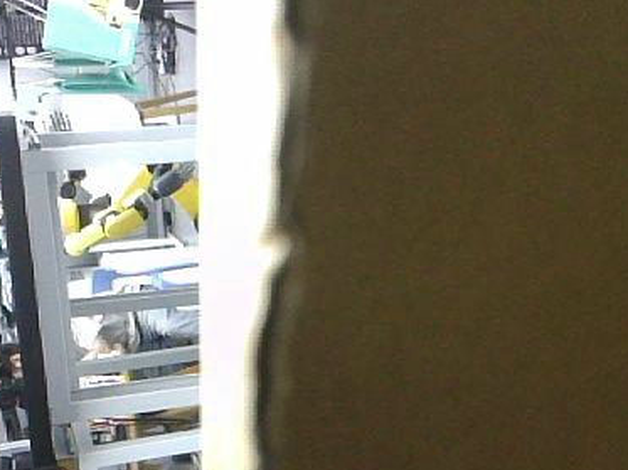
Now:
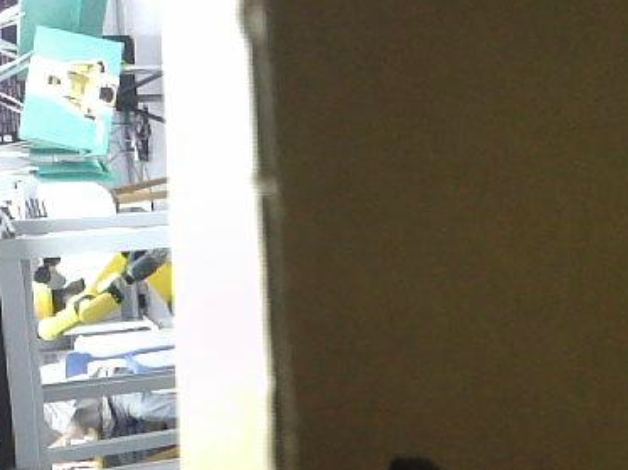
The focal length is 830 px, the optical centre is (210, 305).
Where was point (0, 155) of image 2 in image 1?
[24, 66]
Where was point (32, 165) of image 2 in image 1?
[57, 77]
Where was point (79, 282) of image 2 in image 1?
[105, 198]
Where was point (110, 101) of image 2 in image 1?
[135, 9]
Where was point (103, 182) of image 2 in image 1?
[128, 95]
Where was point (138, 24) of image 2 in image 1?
out of view
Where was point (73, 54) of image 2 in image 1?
out of view
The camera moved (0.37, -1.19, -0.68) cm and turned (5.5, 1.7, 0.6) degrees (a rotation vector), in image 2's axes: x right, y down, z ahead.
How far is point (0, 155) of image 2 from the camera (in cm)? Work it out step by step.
Match in image 1: (24, 66)
Lens distortion: small
With the camera's turn undone = (24, 66) rotated by (-5.5, -1.7, -0.6) degrees = (0, 151)
Parallax in y = 151 - 155 = -4 px, too small to triangulate
Estimated depth ≈ 342.8 cm
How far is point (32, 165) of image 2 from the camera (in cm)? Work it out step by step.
Match in image 1: (57, 77)
Lens distortion: small
With the camera's turn undone = (57, 77) rotated by (-5.5, -1.7, -0.6) degrees = (33, 161)
Parallax in y = 161 - 165 = -4 px, too small to triangulate
Estimated depth ≈ 340.1 cm
